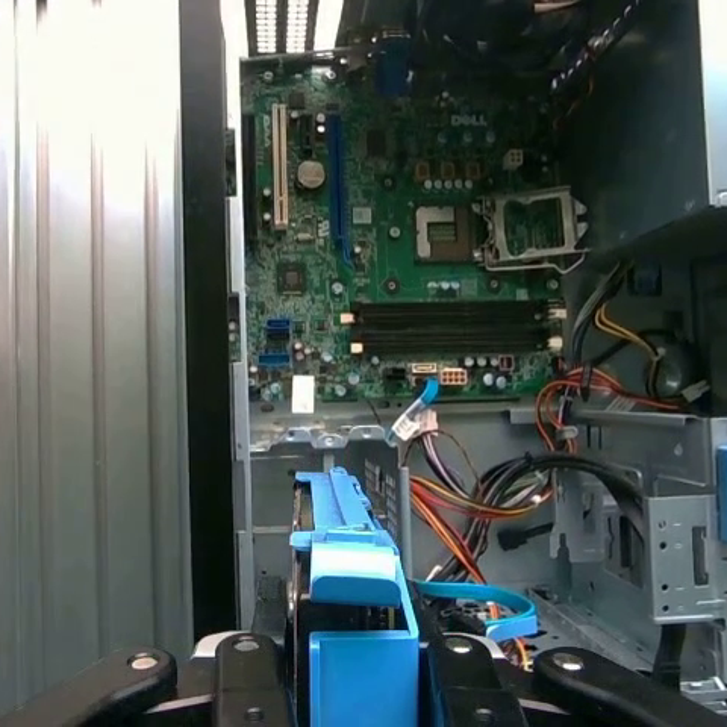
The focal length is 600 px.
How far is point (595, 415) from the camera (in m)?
0.38
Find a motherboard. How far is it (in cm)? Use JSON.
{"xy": [414, 223], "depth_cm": 43.1}
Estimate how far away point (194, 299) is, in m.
0.27
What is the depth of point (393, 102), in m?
0.43
